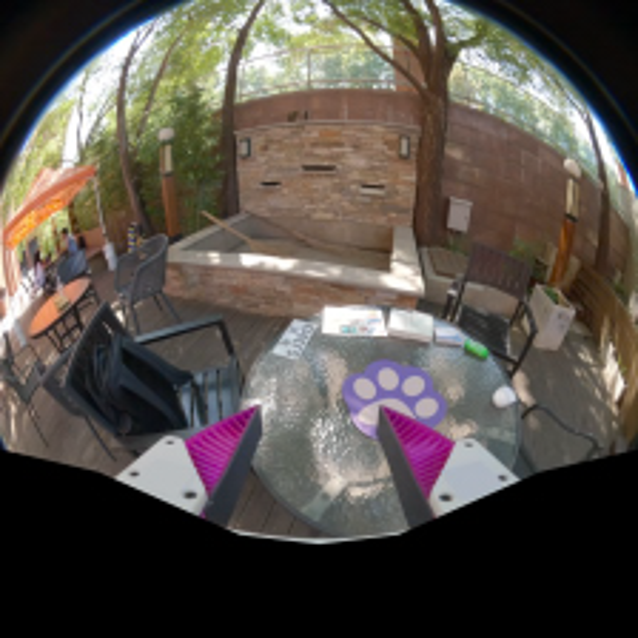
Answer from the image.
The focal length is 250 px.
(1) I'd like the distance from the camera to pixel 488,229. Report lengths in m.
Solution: 2.84
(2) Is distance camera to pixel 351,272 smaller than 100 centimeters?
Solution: No.
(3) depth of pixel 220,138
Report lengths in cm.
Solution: 255
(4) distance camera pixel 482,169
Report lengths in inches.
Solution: 94
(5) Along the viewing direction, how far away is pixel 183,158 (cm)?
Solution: 246
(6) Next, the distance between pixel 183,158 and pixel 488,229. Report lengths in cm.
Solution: 442
